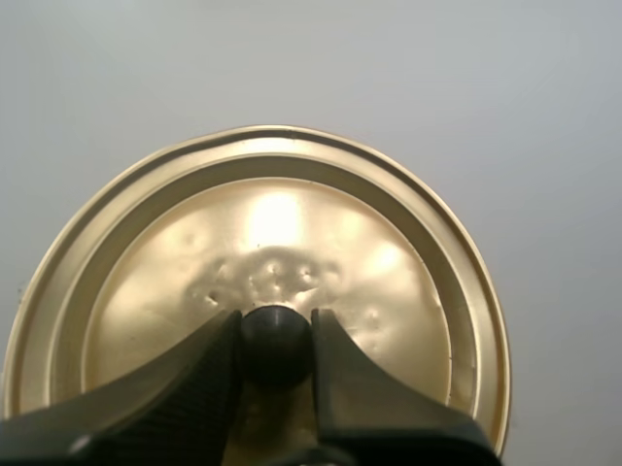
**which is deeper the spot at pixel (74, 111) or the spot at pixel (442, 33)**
The spot at pixel (442, 33)

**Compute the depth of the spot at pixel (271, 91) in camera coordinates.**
About 24 centimetres

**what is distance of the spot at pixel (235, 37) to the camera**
About 25 centimetres

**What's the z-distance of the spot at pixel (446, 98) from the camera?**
About 25 centimetres

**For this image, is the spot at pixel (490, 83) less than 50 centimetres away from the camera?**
Yes

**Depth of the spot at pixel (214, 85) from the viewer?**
About 24 centimetres

